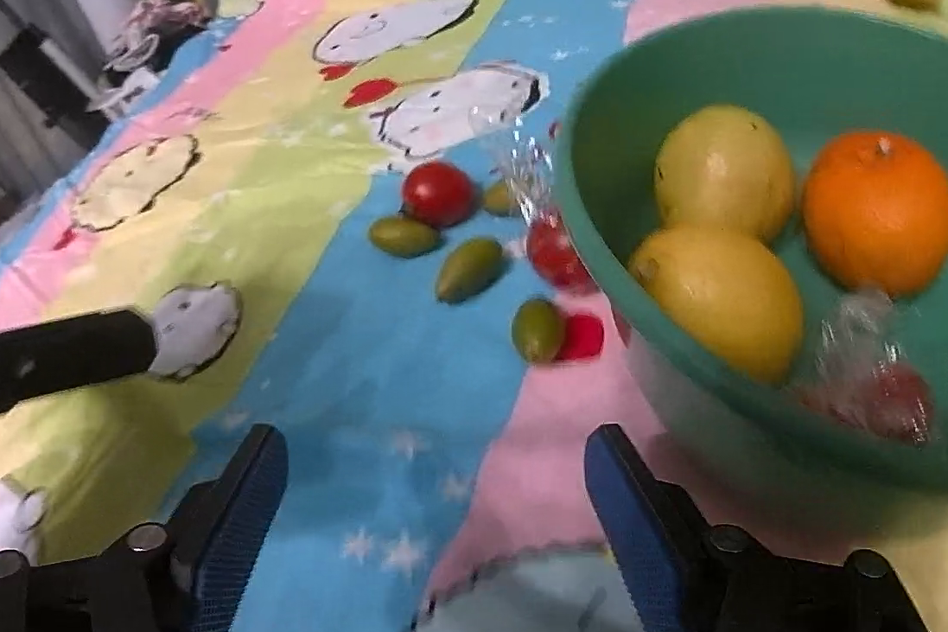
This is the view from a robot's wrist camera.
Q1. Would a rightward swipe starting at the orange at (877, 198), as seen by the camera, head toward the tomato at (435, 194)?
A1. no

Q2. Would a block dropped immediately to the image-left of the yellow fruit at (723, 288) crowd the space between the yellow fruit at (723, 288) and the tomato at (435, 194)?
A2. yes

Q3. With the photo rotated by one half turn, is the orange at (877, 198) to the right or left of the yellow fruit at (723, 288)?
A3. left

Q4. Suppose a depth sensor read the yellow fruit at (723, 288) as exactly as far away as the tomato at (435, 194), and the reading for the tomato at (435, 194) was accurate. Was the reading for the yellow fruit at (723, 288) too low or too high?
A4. too high

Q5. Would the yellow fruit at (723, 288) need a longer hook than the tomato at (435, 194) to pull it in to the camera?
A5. no

